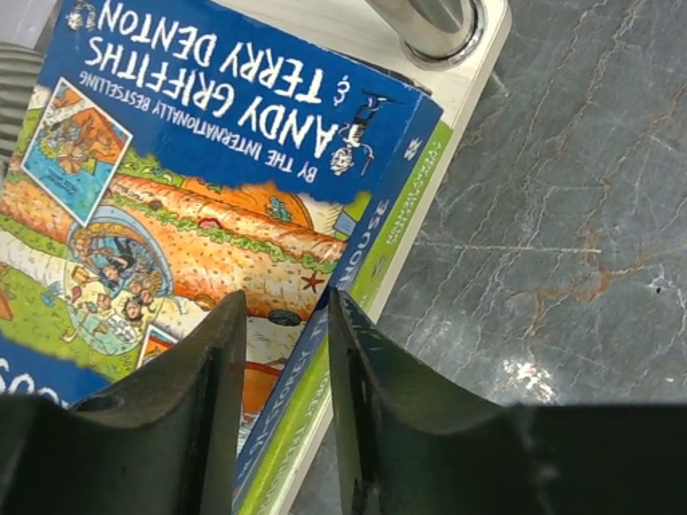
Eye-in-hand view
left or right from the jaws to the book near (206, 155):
left
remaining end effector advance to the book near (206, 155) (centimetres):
4.1
